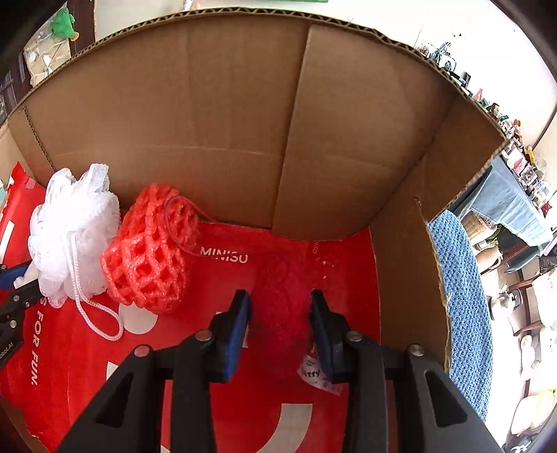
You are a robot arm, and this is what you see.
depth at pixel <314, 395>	0.11 meters
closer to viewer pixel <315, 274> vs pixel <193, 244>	pixel <193, 244>
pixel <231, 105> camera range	0.08 meters
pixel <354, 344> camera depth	0.07 meters
